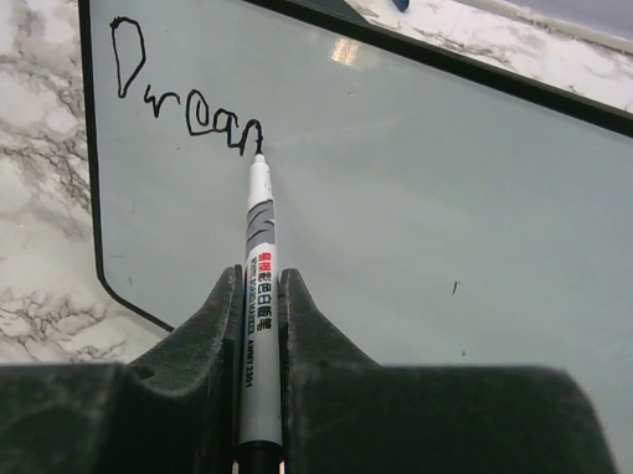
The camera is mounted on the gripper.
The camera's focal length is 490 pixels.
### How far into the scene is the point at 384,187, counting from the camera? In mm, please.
188 mm

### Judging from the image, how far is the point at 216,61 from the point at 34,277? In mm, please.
234 mm

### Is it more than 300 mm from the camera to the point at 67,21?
yes

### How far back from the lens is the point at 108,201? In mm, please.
254 mm

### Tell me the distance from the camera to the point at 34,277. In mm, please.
327 mm

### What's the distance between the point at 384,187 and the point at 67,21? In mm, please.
446 mm

